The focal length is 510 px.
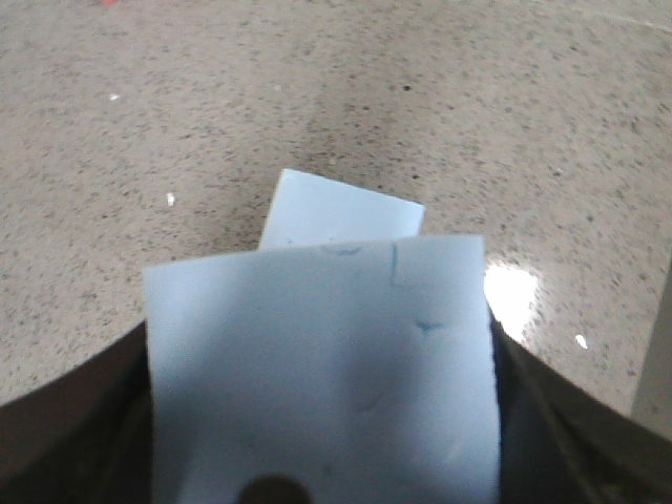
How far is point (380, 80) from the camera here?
26.9cm

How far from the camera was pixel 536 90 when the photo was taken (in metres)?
0.257

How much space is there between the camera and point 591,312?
0.780 feet

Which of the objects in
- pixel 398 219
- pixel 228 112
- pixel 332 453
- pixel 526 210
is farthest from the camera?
pixel 228 112

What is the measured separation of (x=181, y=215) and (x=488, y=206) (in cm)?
15.7

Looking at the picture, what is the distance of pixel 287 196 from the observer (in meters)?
0.202

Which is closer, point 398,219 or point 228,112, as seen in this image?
point 398,219

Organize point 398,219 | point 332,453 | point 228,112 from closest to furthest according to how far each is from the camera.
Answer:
point 332,453 < point 398,219 < point 228,112

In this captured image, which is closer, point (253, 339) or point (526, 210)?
point (253, 339)

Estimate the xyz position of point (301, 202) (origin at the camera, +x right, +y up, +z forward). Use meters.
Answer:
(-0.014, 0.010, 0.201)

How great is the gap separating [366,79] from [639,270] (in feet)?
0.525

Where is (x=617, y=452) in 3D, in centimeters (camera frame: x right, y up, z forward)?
(3.6, -2.9, 6.7)

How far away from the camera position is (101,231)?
27.6cm

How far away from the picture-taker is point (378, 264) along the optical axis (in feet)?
0.297

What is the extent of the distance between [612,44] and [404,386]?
24.0cm

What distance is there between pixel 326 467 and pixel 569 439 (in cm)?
3.8

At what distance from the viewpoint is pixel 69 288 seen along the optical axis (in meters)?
0.273

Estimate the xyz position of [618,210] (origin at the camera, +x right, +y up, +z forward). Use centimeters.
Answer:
(13.2, 0.8, 24.3)

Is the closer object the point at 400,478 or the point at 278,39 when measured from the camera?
the point at 400,478

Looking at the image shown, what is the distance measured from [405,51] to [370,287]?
0.684 feet

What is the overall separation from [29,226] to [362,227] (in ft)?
0.642

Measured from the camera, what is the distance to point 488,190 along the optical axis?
252 mm

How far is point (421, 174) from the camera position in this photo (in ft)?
0.846
